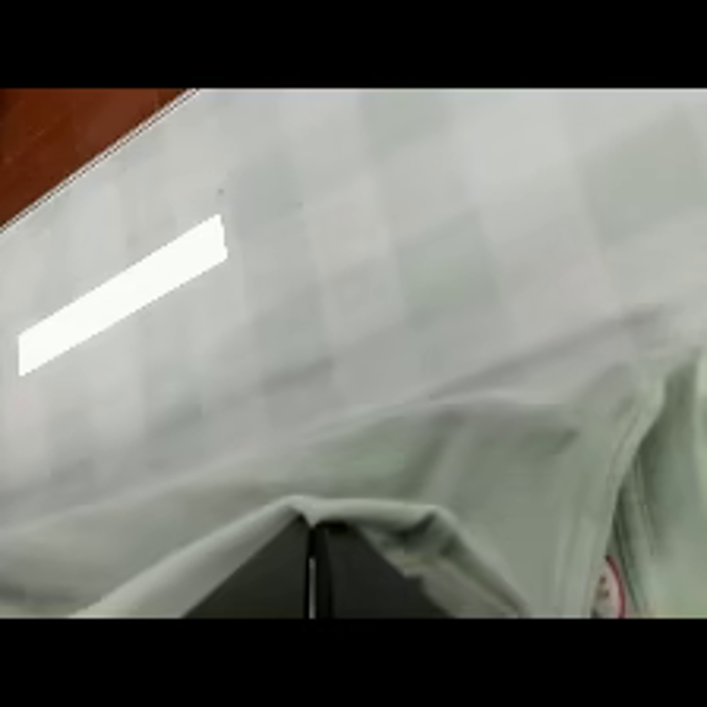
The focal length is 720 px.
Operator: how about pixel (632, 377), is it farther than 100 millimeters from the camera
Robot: yes
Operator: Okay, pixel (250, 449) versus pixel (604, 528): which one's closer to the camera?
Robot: pixel (604, 528)
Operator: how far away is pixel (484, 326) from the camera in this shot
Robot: 288 millimeters
